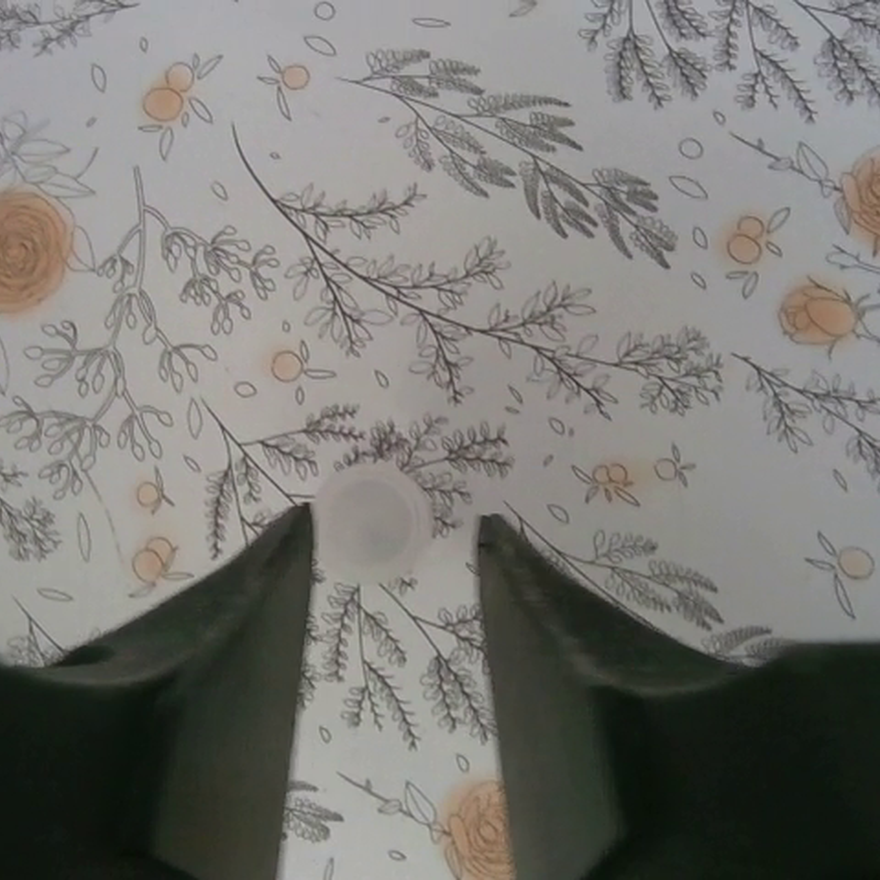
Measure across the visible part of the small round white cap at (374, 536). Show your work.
Real size ≈ 3.3 cm
Edge pixels: (368, 463), (379, 584)
Size in the image = √((379 - 368)² + (584 - 463)²) = 121 px
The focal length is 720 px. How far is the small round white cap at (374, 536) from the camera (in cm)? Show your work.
Depth = focal length × real size / size in the image = 720 × 3.3 / 121 = 19.6 cm
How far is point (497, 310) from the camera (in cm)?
20.3
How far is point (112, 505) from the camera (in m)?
0.21
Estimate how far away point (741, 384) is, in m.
0.19
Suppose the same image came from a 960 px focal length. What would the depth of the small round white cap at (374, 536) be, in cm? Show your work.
Depth = focal length × real size / size in the image = 960 × 3.3 / 121 = 26.2 cm
